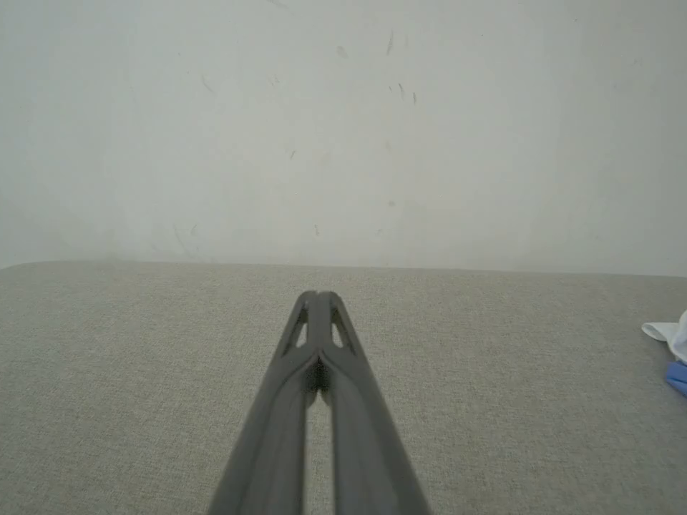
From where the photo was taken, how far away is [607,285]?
419 mm

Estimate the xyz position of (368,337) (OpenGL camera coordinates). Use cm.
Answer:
(2.2, -7.2, -31.9)

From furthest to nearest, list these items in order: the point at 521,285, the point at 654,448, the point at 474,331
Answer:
1. the point at 521,285
2. the point at 474,331
3. the point at 654,448

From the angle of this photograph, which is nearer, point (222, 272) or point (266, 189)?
point (222, 272)

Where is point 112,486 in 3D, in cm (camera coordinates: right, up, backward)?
(-14.3, -14.2, -20.5)

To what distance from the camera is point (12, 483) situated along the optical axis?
20.3 cm

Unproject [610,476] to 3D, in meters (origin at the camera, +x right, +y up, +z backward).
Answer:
(0.157, -0.129, -0.209)

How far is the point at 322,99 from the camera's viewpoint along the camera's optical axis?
1.638 feet

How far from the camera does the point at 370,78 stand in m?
0.48

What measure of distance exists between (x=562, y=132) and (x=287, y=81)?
0.39 meters

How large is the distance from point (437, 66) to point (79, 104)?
1.813 ft

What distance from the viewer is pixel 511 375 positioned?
27.9 centimetres

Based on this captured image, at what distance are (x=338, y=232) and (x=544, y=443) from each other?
43.2 cm

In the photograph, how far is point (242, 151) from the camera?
54.7 cm

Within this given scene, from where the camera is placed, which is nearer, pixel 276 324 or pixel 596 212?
pixel 276 324

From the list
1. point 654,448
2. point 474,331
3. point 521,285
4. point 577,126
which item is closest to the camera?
point 654,448

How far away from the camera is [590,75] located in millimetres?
457

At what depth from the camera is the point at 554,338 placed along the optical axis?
1.054 ft

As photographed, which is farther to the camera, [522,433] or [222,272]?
[222,272]

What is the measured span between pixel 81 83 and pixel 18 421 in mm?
508

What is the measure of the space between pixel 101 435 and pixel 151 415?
3.4 centimetres

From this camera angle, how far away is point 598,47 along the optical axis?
440 millimetres

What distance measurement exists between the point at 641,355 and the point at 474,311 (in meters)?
0.14
